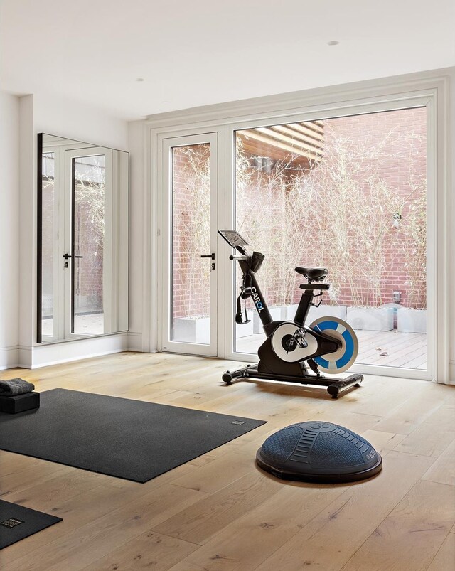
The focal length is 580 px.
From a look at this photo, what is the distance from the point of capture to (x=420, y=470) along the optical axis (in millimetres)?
2748

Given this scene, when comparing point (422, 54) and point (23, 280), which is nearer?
point (422, 54)

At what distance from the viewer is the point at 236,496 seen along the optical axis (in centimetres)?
244

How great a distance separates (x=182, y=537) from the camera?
206 cm

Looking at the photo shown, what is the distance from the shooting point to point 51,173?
547cm

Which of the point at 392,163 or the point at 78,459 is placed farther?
the point at 392,163

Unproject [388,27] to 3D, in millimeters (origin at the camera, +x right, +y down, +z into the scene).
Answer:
(1050, -1683, 3807)

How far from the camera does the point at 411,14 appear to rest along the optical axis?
11.8ft

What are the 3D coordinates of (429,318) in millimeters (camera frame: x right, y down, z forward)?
(1680, 277, 4848)

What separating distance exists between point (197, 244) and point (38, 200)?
1636 mm

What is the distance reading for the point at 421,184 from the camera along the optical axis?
4.93 meters

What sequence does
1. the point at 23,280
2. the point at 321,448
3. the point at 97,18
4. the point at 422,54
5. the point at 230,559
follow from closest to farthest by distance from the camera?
the point at 230,559 < the point at 321,448 < the point at 97,18 < the point at 422,54 < the point at 23,280

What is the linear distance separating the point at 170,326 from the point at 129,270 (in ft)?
2.59

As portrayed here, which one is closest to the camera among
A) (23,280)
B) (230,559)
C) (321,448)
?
(230,559)

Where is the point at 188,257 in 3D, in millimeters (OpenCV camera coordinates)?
(-409, -300, 6168)

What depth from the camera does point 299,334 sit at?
4.55 m

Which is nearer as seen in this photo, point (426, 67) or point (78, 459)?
point (78, 459)

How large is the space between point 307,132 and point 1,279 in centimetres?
314

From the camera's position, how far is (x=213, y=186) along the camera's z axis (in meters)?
5.98

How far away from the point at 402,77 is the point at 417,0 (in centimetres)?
148

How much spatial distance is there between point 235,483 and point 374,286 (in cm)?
296

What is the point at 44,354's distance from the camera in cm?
552

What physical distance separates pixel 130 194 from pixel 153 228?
491mm
